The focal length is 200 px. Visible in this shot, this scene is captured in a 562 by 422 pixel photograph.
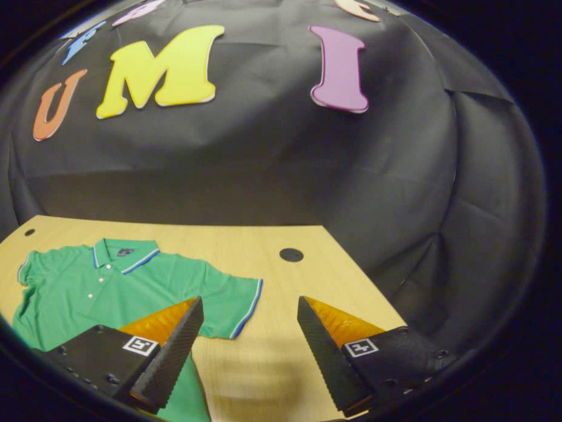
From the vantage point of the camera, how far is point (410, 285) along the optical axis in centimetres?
53.7

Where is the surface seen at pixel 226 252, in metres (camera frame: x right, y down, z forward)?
(-0.115, 0.102, 0.394)

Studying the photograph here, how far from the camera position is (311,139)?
41.8cm

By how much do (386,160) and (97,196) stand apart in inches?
32.43

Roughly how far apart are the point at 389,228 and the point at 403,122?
0.348 meters

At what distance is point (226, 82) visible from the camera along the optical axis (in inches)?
13.19

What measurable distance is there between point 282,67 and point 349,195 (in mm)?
402

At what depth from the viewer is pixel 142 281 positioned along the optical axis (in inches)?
9.99

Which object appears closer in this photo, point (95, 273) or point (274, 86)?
point (95, 273)

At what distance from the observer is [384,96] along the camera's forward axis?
0.377 m

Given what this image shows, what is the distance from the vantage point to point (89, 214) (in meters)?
0.387

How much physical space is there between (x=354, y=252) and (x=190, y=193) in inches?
19.67

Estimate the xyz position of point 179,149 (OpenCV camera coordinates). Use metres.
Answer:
(-0.224, -0.160, 0.376)

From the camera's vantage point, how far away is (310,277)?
35.2 cm

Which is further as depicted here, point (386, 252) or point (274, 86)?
point (386, 252)

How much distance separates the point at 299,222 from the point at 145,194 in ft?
1.406

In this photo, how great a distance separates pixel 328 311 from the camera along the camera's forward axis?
11.3 centimetres

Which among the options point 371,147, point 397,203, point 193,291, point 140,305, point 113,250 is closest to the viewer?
point 140,305

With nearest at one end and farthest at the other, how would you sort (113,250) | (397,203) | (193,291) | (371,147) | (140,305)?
(140,305), (193,291), (113,250), (371,147), (397,203)

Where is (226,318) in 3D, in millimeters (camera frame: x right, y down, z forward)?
(-73, 176, 231)

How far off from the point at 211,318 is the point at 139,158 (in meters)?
0.427

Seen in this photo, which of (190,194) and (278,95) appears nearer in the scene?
(278,95)

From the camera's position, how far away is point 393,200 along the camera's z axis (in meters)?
0.480
